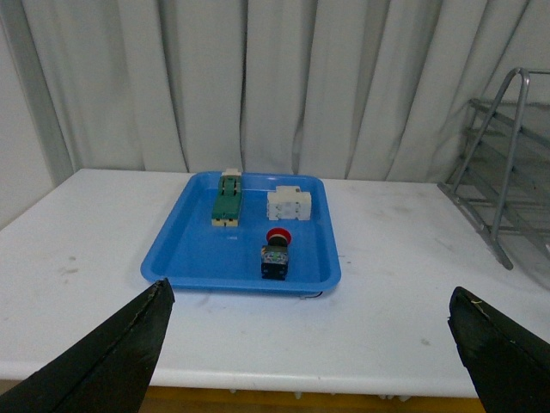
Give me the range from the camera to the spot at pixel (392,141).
70.0 centimeters

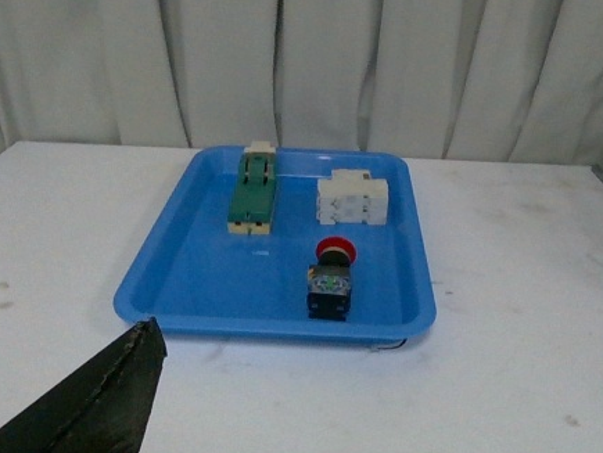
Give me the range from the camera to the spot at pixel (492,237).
59.2 centimeters

